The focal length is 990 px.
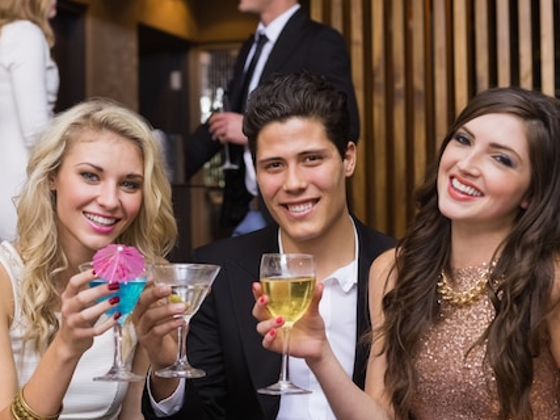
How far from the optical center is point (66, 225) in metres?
2.30

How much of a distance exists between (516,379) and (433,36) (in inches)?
119

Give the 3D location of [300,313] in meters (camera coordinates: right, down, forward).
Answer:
(0.04, 0.20, 1.87)

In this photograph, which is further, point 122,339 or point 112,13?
point 112,13

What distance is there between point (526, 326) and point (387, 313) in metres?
0.33

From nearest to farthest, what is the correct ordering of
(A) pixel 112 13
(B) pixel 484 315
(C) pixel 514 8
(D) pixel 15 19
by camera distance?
1. (B) pixel 484 315
2. (D) pixel 15 19
3. (C) pixel 514 8
4. (A) pixel 112 13

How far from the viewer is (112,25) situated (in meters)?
8.21

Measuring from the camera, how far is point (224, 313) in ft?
7.91

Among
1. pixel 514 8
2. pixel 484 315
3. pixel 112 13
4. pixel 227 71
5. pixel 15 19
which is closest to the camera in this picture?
pixel 484 315

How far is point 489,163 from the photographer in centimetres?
209

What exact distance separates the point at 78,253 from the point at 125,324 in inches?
8.2

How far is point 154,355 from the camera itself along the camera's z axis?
6.86 ft

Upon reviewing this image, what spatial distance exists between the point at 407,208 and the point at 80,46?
12.9ft

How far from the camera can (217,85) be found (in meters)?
9.95

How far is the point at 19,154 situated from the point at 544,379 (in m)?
2.52

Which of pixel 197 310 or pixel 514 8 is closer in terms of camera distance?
pixel 197 310

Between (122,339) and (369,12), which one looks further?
(369,12)

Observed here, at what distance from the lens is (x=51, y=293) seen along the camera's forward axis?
7.47ft

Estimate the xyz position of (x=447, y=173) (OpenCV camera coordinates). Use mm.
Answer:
(365, -78, 2138)

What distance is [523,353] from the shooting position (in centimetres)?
203

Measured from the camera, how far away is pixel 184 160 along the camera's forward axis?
478cm

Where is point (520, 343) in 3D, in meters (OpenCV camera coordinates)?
(0.50, 0.27, 2.03)

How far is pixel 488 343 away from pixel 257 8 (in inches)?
103
